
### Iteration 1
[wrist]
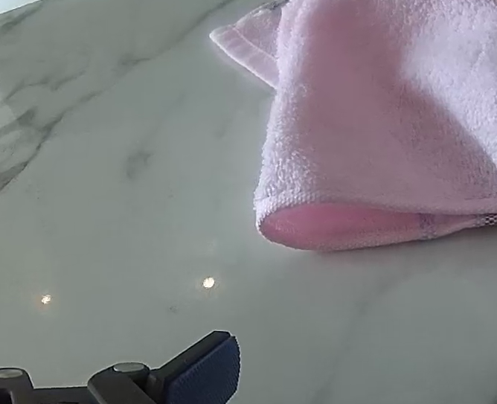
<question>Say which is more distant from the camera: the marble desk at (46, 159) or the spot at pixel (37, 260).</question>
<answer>I'd go with the marble desk at (46, 159).</answer>
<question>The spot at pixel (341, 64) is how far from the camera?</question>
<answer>Maybe 206 millimeters.</answer>
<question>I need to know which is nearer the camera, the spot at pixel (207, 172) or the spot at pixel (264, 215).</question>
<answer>The spot at pixel (264, 215) sits closer.</answer>
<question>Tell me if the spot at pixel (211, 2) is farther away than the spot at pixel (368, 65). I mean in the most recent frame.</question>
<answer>Yes.</answer>

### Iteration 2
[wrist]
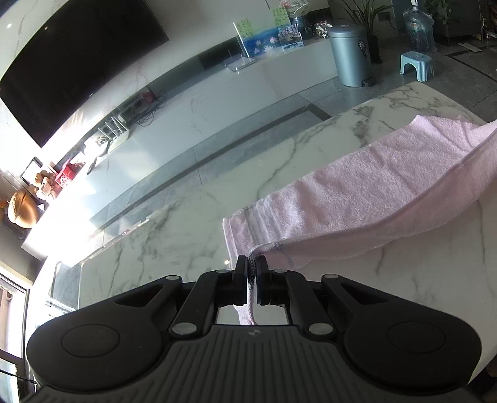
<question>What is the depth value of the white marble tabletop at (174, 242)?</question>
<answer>I'd estimate 426 millimeters.</answer>

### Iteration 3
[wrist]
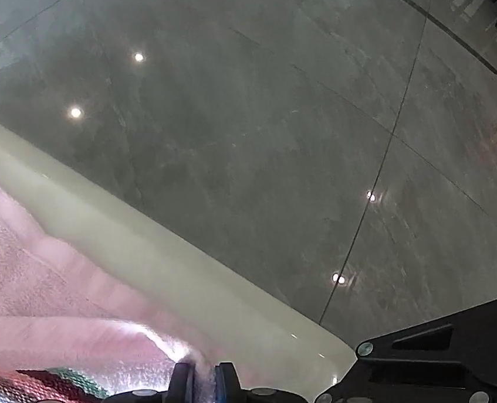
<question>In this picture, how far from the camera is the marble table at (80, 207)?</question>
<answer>The camera is 199 millimeters from the marble table at (80, 207).</answer>

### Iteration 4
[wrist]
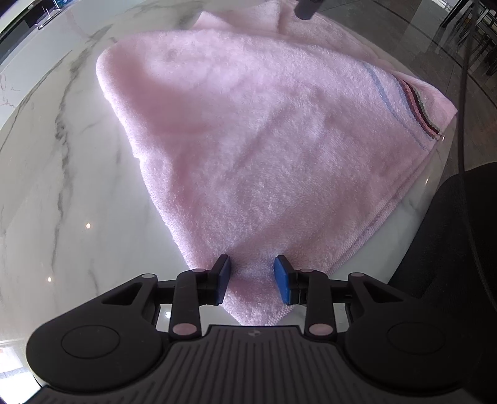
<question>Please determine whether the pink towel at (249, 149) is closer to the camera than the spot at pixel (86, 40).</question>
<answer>Yes.</answer>

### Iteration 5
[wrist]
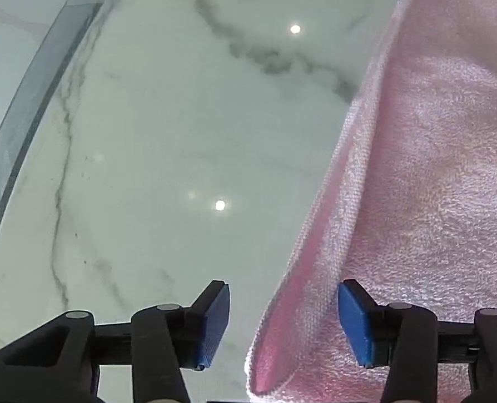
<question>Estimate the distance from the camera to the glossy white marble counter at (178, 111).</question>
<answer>Maybe 251 millimeters.</answer>
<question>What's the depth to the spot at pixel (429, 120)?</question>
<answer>The spot at pixel (429, 120) sits about 156 millimeters away.</answer>
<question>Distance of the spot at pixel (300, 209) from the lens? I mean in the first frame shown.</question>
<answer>That's 199 millimeters.</answer>
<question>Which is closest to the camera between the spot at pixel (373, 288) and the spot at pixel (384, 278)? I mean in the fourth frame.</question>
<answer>The spot at pixel (373, 288) is closer to the camera.</answer>

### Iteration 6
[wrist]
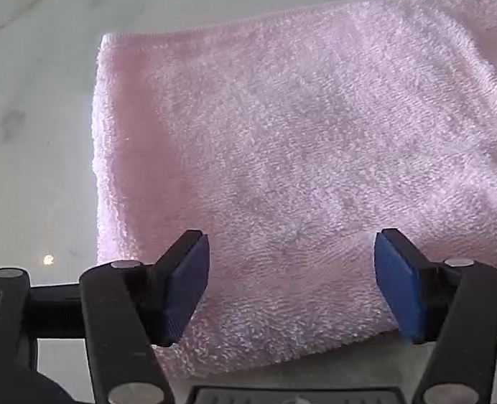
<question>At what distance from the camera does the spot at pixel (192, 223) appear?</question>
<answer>Maybe 187 millimeters.</answer>
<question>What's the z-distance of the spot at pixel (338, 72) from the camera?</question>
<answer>231 millimeters from the camera.</answer>
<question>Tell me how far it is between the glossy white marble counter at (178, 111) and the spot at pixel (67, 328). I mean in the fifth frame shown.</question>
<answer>I get 182 millimeters.</answer>
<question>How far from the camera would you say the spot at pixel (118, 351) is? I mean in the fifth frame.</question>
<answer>Close to 94 millimeters.</answer>
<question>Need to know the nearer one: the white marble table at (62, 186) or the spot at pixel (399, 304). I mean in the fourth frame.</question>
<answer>I'd say the spot at pixel (399, 304).</answer>
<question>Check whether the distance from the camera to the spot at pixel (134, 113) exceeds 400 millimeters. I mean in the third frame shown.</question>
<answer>Yes.</answer>
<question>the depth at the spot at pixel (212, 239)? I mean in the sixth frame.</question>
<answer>184 millimeters or so.</answer>
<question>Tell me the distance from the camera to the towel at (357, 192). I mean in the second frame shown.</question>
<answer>It's roughly 323 millimeters from the lens.</answer>
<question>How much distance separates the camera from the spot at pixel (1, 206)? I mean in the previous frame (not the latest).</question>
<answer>995 millimeters, roughly.</answer>
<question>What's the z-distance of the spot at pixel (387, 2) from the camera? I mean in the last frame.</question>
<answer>That's 250 millimeters.</answer>
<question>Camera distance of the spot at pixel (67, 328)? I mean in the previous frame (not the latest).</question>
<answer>Looks like 90 millimeters.</answer>
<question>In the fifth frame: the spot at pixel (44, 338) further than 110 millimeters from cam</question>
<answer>No.</answer>
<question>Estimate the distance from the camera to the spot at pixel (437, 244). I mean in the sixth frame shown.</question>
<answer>Roughly 162 millimeters from the viewpoint.</answer>
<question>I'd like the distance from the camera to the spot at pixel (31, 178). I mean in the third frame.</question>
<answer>Close to 197 millimeters.</answer>
